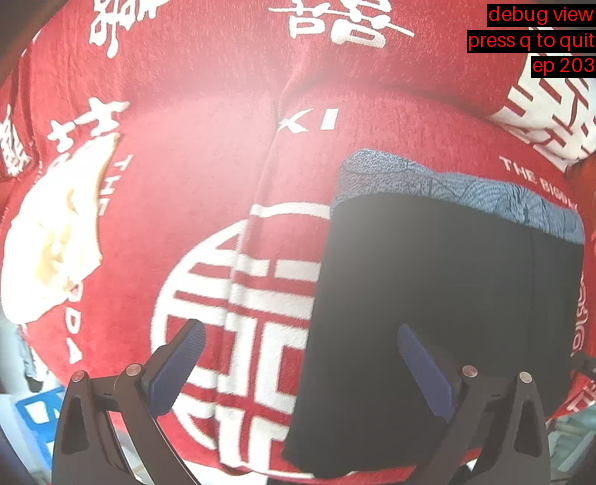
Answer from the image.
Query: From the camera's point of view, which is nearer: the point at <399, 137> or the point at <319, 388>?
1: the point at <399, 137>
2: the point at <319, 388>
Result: 2: the point at <319, 388>
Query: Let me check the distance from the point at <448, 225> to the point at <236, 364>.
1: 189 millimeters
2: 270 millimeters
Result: 1: 189 millimeters
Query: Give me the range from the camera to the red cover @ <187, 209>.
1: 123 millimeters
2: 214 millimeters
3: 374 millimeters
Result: 2: 214 millimeters
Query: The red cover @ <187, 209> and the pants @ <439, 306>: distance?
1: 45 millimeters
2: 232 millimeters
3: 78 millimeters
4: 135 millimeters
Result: 2: 232 millimeters
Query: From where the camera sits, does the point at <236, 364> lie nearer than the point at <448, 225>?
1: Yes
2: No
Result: 2: No
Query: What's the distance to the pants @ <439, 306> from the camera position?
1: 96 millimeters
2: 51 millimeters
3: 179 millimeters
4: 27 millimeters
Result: 1: 96 millimeters
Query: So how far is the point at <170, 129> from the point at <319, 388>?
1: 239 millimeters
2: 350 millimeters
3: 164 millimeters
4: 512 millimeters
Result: 2: 350 millimeters
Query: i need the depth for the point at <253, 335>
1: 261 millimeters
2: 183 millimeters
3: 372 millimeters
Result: 2: 183 millimeters
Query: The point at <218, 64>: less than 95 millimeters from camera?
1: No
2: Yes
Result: 1: No
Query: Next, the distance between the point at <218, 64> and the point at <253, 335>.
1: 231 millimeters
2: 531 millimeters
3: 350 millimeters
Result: 3: 350 millimeters
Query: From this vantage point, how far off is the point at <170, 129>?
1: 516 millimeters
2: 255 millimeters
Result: 2: 255 millimeters
